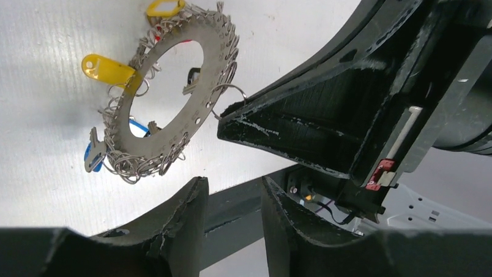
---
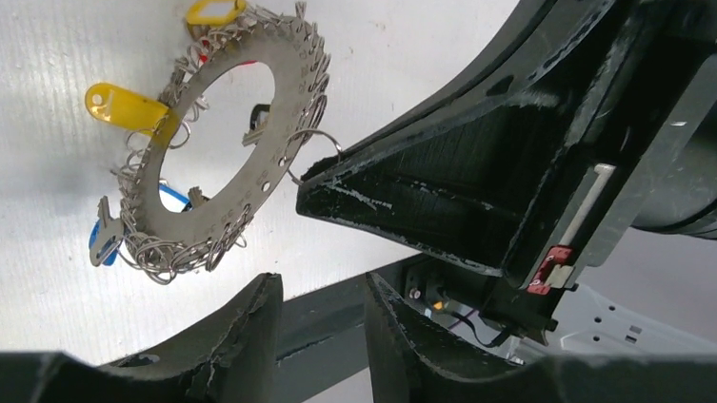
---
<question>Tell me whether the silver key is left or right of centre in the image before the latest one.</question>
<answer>left</answer>
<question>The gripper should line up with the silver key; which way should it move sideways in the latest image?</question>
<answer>left</answer>
